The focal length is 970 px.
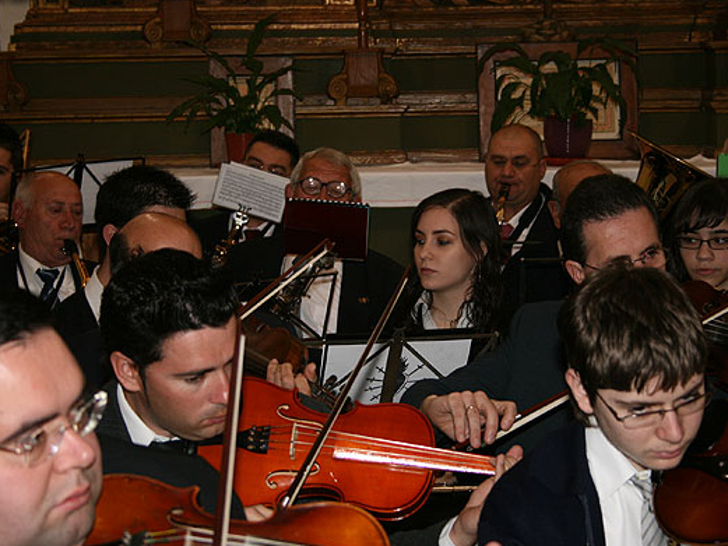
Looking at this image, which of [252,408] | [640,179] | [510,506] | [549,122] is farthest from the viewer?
[549,122]

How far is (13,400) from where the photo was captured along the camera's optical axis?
56.0 inches

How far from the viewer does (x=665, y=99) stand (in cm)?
594

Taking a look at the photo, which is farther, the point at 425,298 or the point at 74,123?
the point at 74,123

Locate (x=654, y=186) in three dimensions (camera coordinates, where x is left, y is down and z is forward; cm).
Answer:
(-118, -35, 388)

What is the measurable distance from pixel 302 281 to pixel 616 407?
6.46 ft

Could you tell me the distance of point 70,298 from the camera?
3.42 metres

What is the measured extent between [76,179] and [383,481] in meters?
2.54

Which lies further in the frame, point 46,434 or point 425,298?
point 425,298

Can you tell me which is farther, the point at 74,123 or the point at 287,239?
the point at 74,123

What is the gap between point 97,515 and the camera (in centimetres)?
168

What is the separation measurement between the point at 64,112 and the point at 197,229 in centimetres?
149

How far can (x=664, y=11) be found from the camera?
6.16 meters

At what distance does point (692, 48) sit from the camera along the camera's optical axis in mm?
5966

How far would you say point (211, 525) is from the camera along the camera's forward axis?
1.64 metres

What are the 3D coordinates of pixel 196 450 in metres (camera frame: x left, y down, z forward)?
(0.39, 0.42, 2.29)

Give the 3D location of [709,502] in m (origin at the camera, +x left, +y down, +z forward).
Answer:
(-0.72, 0.48, 2.01)

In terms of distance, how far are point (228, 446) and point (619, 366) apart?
77cm

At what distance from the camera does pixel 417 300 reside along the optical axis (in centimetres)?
374

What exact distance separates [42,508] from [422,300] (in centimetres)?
245

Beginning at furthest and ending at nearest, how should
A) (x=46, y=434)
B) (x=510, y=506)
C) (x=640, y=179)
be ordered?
1. (x=640, y=179)
2. (x=510, y=506)
3. (x=46, y=434)

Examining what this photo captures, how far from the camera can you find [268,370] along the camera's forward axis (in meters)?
2.86

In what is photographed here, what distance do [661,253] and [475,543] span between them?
1159mm
